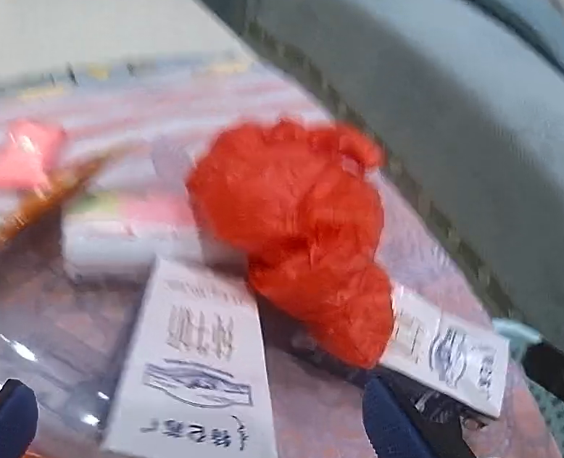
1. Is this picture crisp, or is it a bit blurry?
It is a bit blurry, with the background especially soft.
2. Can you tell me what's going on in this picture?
A crumpled red plastic bag sits among white boxes with dark printed writing and other small items on a patterned surface, with dark gripper tips at the bottom edge.
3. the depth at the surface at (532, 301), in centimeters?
58.5
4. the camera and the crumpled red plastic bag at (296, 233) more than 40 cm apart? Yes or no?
No
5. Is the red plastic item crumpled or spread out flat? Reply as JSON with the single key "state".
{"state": "crumpled"}
